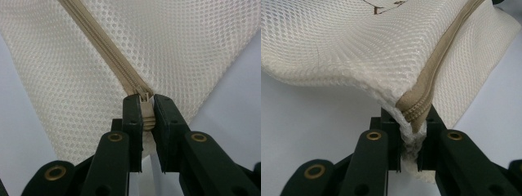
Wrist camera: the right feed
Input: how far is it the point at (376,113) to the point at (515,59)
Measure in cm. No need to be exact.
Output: 20cm
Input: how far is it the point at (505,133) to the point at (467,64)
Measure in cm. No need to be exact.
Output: 7cm
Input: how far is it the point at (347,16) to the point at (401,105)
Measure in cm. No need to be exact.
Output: 14cm
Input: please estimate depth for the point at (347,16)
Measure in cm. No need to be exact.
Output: 18cm
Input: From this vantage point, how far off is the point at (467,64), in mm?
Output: 170mm
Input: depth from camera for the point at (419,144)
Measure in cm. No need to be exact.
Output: 8cm
